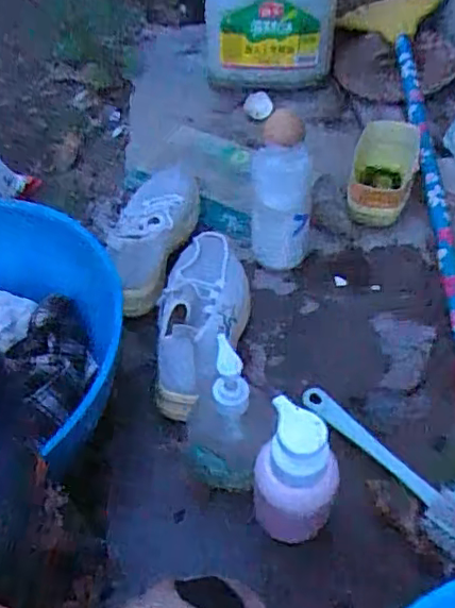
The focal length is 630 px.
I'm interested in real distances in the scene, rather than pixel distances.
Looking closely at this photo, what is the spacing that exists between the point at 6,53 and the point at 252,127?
63.2cm

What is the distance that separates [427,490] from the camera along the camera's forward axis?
1.853 ft

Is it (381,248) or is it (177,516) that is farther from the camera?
(381,248)

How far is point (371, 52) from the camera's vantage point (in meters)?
1.06

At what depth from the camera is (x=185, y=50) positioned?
3.696 feet

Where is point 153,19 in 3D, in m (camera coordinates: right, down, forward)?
(-0.165, -0.630, 1.413)

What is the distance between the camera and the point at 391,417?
2.097 ft

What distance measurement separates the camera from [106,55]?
1212mm

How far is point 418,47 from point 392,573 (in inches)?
29.76

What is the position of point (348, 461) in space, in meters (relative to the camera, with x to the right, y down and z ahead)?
(0.115, 0.151, 0.600)

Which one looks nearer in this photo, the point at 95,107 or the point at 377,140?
the point at 377,140

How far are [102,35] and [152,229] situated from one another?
2.276 feet

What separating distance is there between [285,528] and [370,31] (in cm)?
84.6

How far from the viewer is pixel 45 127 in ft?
3.64

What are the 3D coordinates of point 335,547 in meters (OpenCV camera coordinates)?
(0.096, 0.218, 0.557)

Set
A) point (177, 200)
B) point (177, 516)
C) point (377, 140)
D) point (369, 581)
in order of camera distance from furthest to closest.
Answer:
point (377, 140), point (177, 200), point (177, 516), point (369, 581)

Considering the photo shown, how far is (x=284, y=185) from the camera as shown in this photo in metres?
0.69

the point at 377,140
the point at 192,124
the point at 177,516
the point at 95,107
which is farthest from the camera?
the point at 95,107

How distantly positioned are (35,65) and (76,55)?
9.1 cm

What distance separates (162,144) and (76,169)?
0.569 ft

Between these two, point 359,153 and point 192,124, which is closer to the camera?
point 359,153

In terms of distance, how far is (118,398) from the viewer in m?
0.68

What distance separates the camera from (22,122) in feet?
3.70
